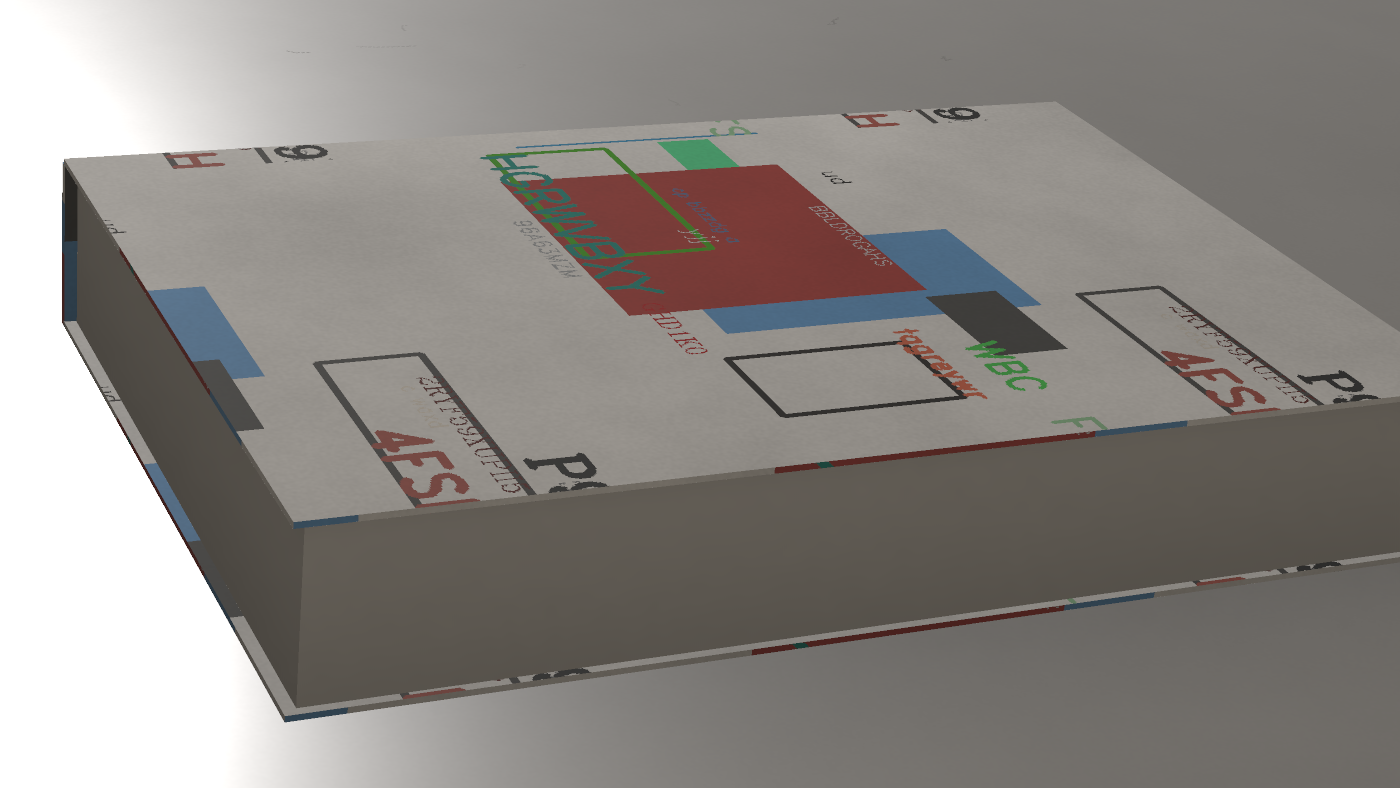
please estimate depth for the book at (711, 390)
about 41.2 cm
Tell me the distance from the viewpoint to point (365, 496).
about 37.2 cm
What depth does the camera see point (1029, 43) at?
about 68.0 cm
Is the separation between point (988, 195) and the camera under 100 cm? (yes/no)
yes
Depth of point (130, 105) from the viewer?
about 58.0 cm
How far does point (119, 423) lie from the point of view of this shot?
about 44.9 cm
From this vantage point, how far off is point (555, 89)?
about 61.6 cm
